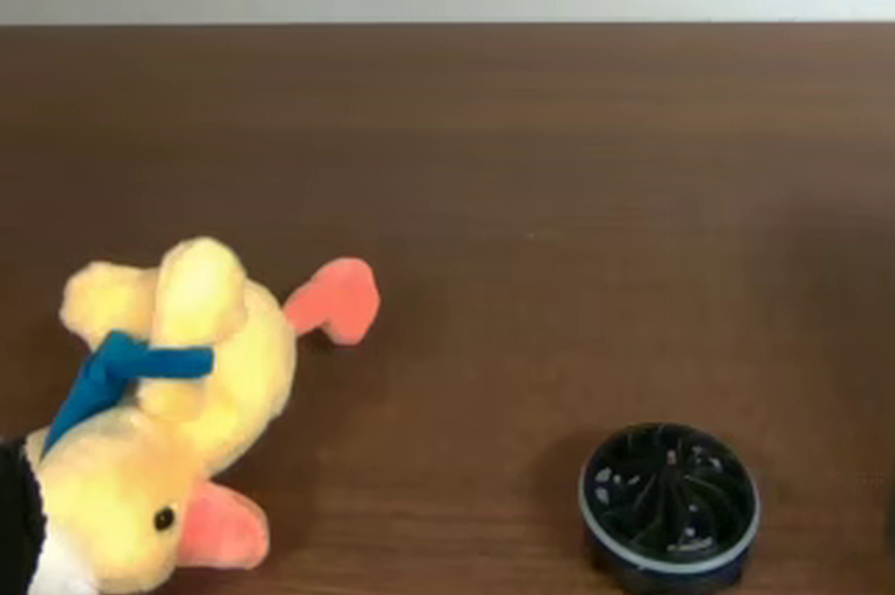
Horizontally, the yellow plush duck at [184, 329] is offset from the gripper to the left.
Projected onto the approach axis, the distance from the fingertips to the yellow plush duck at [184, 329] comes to 16 centimeters.
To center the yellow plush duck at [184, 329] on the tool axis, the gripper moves 9 centimeters to the left and 9 centimeters down.
